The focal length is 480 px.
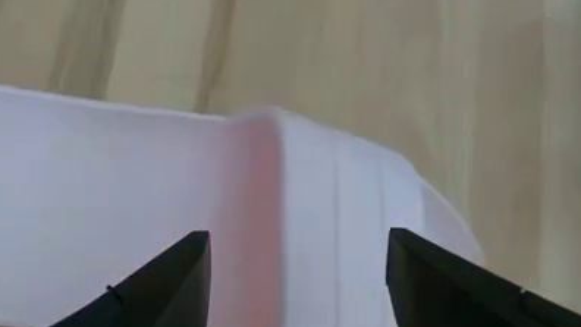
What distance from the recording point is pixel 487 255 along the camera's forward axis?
10.10 inches

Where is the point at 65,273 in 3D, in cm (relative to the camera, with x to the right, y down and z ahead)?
(-8.0, 3.9, 16.2)

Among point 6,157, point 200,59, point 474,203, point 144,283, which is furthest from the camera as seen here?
point 474,203

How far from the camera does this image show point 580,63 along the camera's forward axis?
31.4 centimetres

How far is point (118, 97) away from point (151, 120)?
2.4cm

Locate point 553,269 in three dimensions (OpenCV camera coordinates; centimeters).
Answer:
(14.5, 5.8, 27.3)

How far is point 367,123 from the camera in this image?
242mm

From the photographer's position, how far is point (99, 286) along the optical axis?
165 millimetres

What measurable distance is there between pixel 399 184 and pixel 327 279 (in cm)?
5.4

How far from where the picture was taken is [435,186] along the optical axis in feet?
0.826

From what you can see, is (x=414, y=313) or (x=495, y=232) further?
(x=495, y=232)

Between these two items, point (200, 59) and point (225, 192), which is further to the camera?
point (200, 59)

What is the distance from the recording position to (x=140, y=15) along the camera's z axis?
0.205 m

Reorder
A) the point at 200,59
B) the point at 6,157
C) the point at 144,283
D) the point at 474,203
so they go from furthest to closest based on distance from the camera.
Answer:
the point at 474,203, the point at 200,59, the point at 6,157, the point at 144,283

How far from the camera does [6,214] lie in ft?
0.516

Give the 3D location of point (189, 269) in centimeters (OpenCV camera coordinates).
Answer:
(-1.8, 1.8, 8.1)

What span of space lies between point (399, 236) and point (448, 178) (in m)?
0.164

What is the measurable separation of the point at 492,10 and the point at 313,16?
12.0 cm

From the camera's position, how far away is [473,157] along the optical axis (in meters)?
0.265

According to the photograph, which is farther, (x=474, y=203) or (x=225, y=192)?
(x=474, y=203)

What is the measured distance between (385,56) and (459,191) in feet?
0.266

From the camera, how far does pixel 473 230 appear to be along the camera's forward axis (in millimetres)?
256
